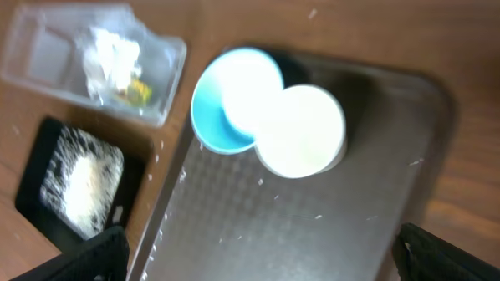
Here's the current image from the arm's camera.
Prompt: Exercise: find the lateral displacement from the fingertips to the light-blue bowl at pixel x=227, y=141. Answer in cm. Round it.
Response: Roughly 4cm to the left.

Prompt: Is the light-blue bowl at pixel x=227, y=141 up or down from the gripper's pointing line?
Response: It's down.

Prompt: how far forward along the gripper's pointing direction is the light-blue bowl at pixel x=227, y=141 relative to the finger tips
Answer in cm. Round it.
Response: Approximately 23cm.

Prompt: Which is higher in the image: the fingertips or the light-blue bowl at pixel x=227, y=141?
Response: The light-blue bowl at pixel x=227, y=141 is higher in the image.

